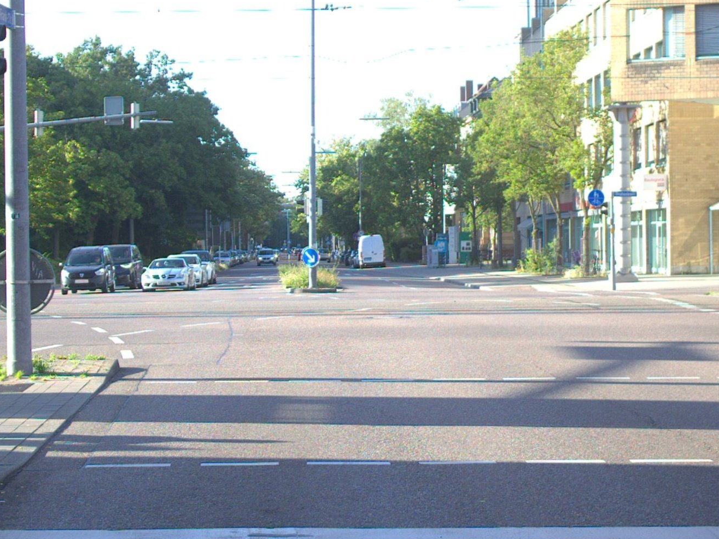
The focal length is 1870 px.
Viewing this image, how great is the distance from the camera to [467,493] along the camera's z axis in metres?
11.0

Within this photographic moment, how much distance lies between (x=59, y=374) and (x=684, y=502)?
9.52 m

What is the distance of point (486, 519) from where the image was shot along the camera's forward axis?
10098 mm

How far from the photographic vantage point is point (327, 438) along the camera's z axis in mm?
13599

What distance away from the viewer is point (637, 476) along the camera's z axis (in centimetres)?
1171

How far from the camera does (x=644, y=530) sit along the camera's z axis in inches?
384

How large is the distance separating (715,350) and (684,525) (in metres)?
12.5

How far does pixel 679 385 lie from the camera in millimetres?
17752

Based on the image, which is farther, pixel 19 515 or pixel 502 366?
pixel 502 366

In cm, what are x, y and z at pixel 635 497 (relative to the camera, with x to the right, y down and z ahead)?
(158, 129, 1069)

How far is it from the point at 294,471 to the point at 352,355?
387 inches

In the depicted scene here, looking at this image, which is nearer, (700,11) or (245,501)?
(245,501)

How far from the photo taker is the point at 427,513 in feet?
33.7

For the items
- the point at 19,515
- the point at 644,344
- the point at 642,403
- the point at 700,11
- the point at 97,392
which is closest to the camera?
the point at 19,515

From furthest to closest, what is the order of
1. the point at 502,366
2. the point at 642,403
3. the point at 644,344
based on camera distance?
the point at 644,344 → the point at 502,366 → the point at 642,403

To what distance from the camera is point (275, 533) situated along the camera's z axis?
31.2 ft

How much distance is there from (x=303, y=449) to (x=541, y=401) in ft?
12.6

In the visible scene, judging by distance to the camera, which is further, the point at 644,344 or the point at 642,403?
the point at 644,344

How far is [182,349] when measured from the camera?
75.6 ft

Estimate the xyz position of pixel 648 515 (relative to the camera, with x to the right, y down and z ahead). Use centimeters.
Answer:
(158, 134, 1029)

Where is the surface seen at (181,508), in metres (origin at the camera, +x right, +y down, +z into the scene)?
(-0.99, 1.32, 10.44)

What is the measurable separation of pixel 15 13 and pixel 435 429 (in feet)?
21.8

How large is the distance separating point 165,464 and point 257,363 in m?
8.63
